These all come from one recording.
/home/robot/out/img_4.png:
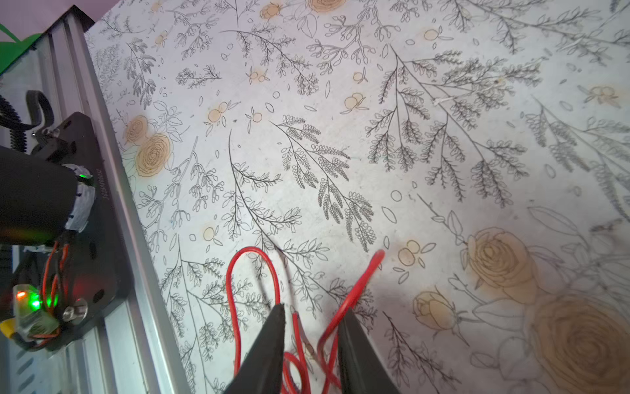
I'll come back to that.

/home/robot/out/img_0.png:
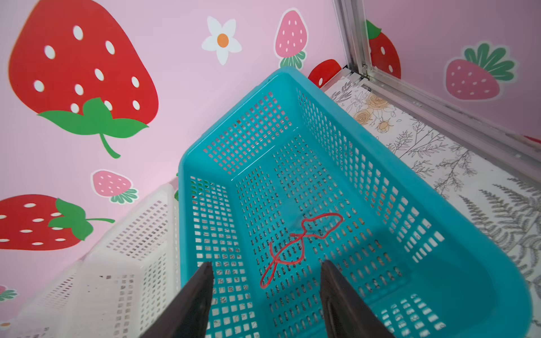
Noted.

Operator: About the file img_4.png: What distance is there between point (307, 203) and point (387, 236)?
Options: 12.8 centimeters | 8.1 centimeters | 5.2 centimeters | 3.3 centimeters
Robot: 5.2 centimeters
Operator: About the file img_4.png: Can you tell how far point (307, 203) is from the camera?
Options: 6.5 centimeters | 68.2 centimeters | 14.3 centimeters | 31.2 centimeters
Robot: 14.3 centimeters
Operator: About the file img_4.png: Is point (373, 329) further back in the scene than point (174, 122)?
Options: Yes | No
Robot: No
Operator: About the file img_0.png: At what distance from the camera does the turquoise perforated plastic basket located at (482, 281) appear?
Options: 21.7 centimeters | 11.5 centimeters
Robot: 11.5 centimeters
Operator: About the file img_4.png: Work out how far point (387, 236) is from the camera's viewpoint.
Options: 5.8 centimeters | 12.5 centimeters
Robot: 12.5 centimeters
